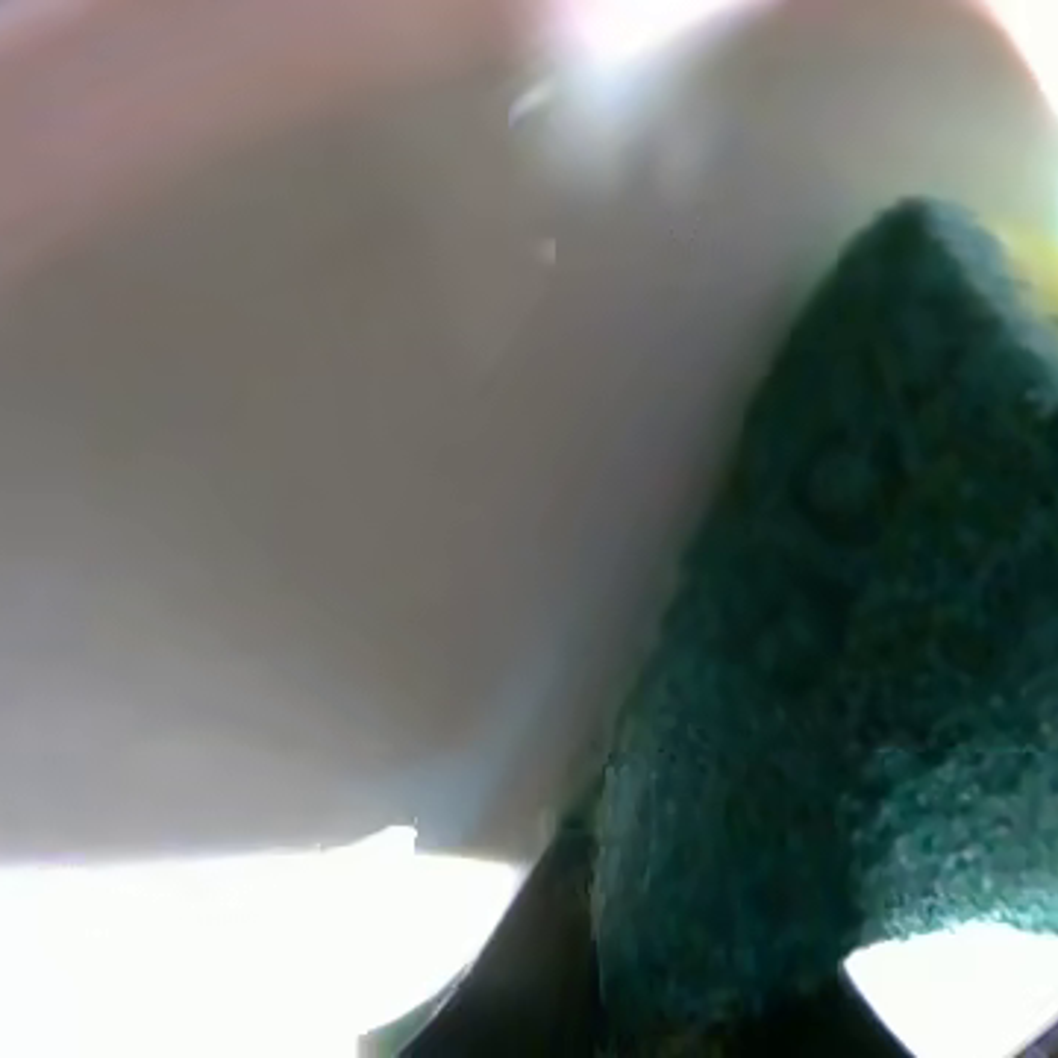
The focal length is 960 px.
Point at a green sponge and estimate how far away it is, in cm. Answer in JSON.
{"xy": [985, 718], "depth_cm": 6.6}
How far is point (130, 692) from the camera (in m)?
0.07
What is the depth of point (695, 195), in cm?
7.1
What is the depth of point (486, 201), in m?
0.07
